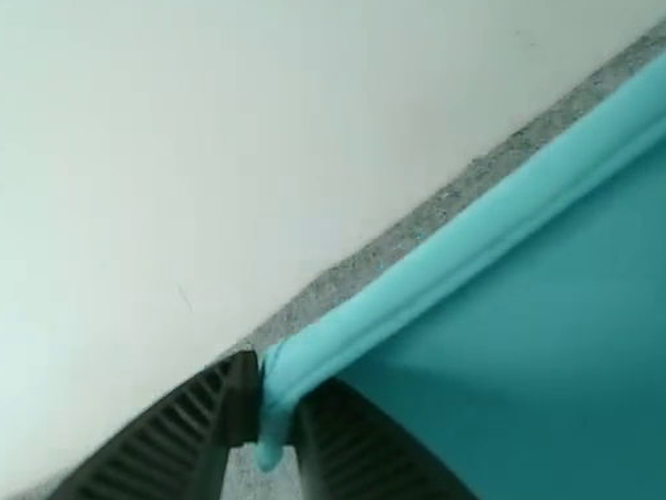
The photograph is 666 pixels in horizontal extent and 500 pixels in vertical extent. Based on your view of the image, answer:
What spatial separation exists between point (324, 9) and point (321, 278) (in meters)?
0.146

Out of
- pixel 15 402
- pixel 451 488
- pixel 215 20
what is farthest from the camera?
pixel 15 402

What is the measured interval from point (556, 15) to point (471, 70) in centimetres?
4.5

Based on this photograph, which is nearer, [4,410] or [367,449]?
[367,449]

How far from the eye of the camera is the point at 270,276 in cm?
35.6

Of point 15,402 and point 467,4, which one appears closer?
point 467,4

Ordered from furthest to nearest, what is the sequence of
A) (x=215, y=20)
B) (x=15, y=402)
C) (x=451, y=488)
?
(x=15, y=402) > (x=215, y=20) > (x=451, y=488)

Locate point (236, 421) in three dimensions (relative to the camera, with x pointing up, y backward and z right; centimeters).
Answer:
(-3.4, -11.5, -1.9)

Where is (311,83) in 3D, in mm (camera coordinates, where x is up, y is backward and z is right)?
(89, -318, -12)

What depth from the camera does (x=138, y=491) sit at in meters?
0.086

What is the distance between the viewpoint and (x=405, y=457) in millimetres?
98

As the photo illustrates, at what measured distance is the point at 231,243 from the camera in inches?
13.88

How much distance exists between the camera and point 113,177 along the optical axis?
1.087 feet

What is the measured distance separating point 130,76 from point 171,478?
25.7cm

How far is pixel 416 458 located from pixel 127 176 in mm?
280

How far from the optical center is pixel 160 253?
14.15 inches

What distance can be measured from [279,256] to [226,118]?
85 mm

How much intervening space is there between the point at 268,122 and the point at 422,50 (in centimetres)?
8.8

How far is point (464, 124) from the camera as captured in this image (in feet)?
1.050

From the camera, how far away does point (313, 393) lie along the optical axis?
0.388 ft

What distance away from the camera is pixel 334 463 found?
0.317 ft

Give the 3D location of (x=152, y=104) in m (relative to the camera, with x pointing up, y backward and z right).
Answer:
(0.077, -0.311, -0.096)

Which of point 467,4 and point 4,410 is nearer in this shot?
point 467,4
